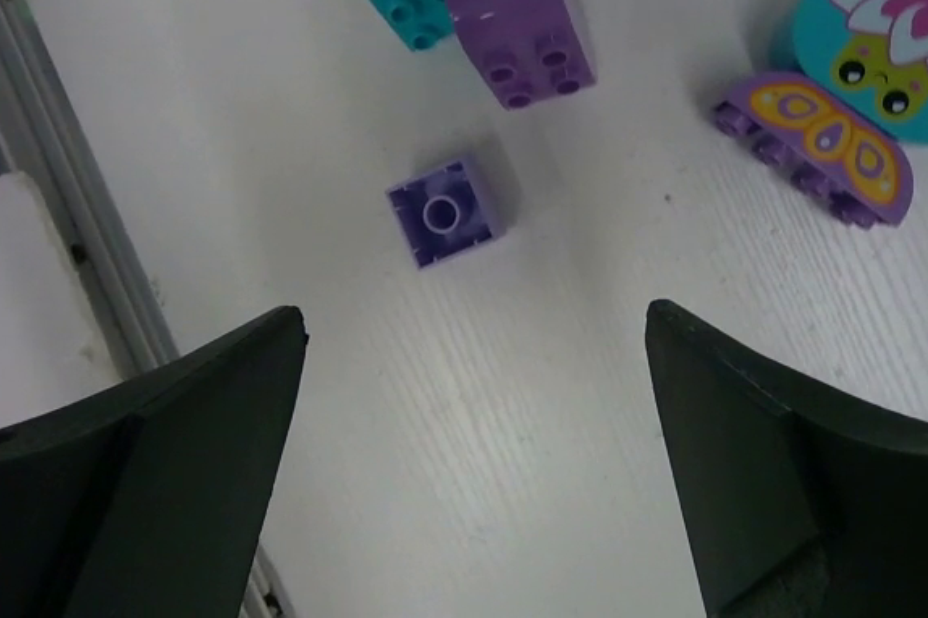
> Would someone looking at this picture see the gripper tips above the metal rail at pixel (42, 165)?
No.
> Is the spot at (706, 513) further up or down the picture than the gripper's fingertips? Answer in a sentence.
In the picture, the spot at (706, 513) appears further down.
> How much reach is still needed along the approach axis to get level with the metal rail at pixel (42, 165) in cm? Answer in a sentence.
The metal rail at pixel (42, 165) lies ahead of the gripper tips, along the gripper axis, by 12.5 cm.
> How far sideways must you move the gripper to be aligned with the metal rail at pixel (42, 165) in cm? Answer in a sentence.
Measured sideways from the fingers, the position of the metal rail at pixel (42, 165) is 19.7 cm left.
